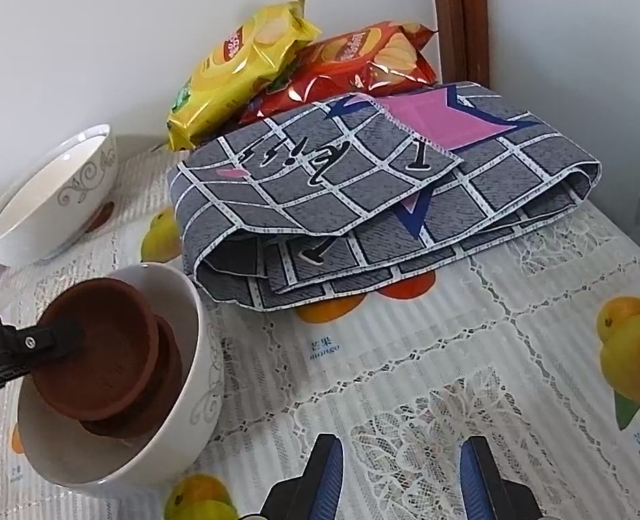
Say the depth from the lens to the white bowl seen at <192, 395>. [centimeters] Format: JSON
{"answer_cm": 15.7}

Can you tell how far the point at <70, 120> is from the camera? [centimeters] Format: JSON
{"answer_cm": 46.7}

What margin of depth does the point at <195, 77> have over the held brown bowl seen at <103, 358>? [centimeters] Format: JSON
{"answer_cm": 22.4}

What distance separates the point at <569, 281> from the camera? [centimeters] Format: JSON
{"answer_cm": 21.0}

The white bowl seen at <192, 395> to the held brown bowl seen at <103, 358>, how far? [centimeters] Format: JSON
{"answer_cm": 6.5}

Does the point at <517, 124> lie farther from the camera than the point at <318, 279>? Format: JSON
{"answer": true}

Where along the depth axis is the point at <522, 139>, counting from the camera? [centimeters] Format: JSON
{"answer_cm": 24.7}

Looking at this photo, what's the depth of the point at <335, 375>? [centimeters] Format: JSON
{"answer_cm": 20.7}

